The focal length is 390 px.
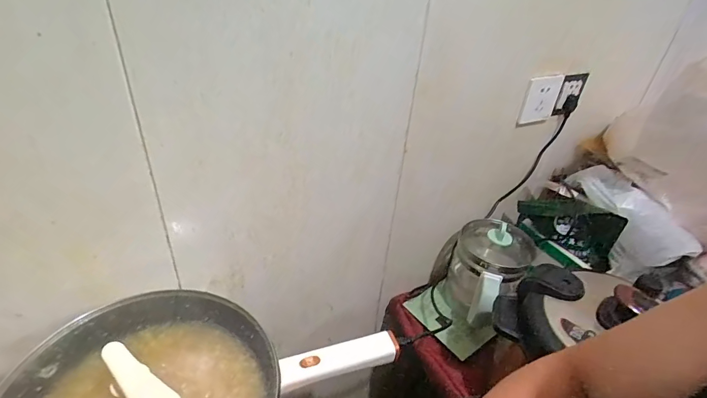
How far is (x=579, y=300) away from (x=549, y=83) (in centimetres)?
36.1

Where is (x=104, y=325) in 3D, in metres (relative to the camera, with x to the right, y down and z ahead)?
(-0.328, 0.166, 0.516)

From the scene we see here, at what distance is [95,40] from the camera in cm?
41.9

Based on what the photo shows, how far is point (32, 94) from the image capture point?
1.400 ft

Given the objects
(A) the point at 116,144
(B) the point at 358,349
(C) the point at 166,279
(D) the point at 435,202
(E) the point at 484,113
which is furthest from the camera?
(D) the point at 435,202

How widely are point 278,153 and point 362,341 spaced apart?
0.30 m

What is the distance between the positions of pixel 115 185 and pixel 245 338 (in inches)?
10.74

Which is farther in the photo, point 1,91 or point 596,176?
point 596,176

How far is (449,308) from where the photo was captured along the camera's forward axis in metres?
0.84

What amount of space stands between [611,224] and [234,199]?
668 millimetres

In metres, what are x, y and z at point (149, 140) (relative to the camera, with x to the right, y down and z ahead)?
(-0.258, -0.074, 0.495)

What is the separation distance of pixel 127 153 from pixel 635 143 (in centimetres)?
77.3

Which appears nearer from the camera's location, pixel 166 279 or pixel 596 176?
pixel 166 279

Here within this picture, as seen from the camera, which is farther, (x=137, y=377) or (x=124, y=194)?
(x=124, y=194)

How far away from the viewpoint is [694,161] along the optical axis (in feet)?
2.05

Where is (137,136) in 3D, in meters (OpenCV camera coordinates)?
(-0.269, -0.078, 0.487)

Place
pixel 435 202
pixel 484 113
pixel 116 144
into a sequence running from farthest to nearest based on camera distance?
pixel 435 202, pixel 484 113, pixel 116 144

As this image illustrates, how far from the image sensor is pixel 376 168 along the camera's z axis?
2.319ft

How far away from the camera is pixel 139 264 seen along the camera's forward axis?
596 mm

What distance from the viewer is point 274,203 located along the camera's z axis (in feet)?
2.01

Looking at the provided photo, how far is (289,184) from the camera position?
604mm

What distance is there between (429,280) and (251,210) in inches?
19.99

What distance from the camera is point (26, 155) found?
0.46 m
